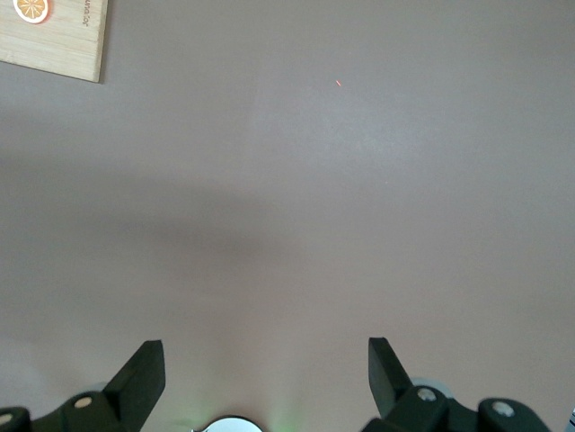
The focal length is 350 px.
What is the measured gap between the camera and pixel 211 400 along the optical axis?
2.371ft

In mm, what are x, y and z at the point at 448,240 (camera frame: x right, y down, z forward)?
(297, 43, 647)

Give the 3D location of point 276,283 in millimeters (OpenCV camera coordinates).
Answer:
(-26, 128, 670)

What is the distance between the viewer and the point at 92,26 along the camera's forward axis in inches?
22.55

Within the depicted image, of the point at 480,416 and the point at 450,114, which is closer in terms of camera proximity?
the point at 480,416

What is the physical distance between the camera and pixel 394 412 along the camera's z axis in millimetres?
96

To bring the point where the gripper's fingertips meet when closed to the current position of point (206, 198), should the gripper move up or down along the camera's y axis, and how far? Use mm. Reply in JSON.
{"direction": "up", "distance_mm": 95}

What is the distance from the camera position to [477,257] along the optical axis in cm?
65.2

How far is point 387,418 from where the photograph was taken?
0.284ft

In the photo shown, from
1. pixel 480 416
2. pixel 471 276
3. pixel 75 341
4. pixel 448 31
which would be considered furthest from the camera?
pixel 75 341

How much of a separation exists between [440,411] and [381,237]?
56.4 centimetres

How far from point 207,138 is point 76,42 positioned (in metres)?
0.264

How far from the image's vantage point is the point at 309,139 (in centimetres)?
61.6

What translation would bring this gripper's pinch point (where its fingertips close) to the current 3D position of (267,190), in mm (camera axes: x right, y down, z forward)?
(-30, -109, 471)

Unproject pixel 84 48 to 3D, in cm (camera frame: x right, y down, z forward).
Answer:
(-34.6, -28.5, 58.0)

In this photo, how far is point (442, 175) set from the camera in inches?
24.53

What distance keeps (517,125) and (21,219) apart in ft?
3.040

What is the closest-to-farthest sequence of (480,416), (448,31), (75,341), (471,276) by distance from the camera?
(480,416)
(448,31)
(471,276)
(75,341)

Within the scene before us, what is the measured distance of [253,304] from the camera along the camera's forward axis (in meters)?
0.679

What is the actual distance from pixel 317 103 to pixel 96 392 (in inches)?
22.28

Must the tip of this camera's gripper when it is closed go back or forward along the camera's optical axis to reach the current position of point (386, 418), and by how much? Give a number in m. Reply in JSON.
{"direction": "back", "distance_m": 0.077}

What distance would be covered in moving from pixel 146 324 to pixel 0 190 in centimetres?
37.1

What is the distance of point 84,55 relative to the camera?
0.583 meters

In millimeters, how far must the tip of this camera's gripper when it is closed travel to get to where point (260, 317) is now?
540

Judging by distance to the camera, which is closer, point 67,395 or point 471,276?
point 471,276

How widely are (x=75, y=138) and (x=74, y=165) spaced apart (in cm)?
4.9

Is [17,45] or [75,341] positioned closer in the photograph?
[17,45]
